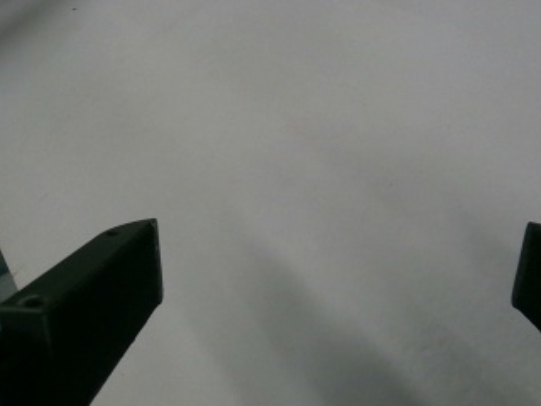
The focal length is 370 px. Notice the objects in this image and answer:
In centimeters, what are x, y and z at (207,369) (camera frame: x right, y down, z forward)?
(-2.3, 6.2, 13.9)

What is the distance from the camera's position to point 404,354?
0.12m

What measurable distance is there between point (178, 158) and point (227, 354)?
107 millimetres

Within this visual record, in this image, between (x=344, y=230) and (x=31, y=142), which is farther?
(x=31, y=142)

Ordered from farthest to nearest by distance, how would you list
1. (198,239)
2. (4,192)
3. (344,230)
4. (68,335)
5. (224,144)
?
(4,192)
(224,144)
(198,239)
(344,230)
(68,335)

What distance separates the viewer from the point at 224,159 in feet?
0.62

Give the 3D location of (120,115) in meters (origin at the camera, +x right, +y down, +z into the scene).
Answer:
(-0.092, -0.054, 0.236)

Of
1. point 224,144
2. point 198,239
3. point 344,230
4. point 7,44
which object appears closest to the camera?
point 344,230

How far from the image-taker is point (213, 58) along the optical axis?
0.24 m

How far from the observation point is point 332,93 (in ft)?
0.63

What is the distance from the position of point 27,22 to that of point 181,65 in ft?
0.67

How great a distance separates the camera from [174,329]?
15.1cm

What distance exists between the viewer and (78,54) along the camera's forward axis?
292 mm

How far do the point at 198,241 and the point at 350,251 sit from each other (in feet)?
0.23

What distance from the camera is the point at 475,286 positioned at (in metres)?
0.12

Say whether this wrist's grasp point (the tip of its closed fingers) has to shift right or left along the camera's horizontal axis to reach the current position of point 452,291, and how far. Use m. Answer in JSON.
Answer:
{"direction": "right", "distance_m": 0.047}

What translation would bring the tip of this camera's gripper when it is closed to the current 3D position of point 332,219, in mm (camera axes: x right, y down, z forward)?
(9, 0, 43)

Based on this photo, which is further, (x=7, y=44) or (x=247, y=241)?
(x=7, y=44)

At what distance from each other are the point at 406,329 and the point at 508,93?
116 millimetres

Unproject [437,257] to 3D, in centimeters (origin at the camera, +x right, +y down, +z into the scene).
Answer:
(6.2, 2.0, 13.2)

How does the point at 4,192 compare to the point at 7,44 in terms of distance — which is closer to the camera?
the point at 4,192

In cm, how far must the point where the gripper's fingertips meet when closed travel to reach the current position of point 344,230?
4.1

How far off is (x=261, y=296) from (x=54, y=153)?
6.70 inches

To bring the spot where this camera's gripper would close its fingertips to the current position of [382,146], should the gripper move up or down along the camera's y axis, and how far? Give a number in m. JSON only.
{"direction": "up", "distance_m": 0.032}

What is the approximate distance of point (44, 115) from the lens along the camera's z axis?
0.853 feet

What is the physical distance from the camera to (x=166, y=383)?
141 millimetres

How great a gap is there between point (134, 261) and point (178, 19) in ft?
0.81
